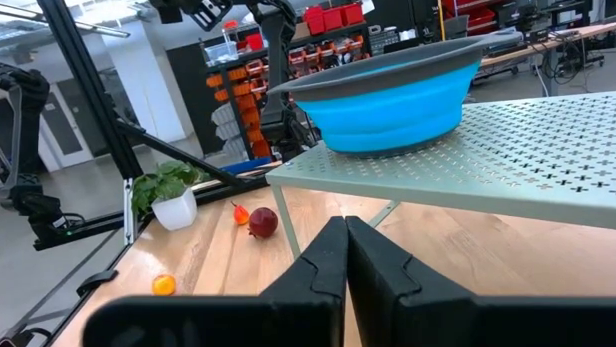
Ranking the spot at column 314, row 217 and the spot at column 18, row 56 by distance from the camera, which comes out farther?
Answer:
The spot at column 18, row 56, by depth.
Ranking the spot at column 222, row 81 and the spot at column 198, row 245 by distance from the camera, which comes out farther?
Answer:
The spot at column 222, row 81, by depth.
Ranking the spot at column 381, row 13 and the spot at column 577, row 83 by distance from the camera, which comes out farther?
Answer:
The spot at column 381, row 13, by depth.
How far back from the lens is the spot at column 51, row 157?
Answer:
Its depth is about 4.87 m.
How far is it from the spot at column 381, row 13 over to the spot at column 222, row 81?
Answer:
Approximately 3.06 m.
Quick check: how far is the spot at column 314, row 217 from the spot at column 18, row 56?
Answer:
Looks like 5.64 m.
